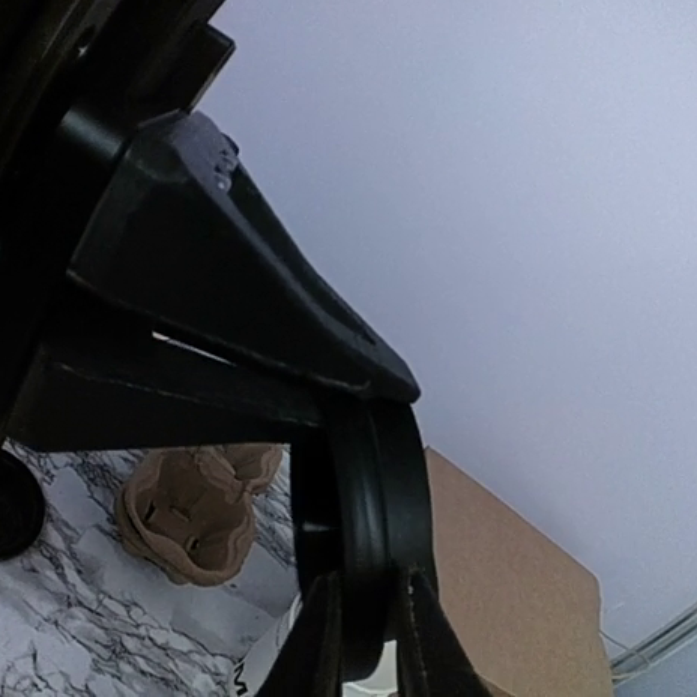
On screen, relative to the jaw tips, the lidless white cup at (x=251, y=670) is lower.
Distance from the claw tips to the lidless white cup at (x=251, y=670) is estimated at 27.8 cm.
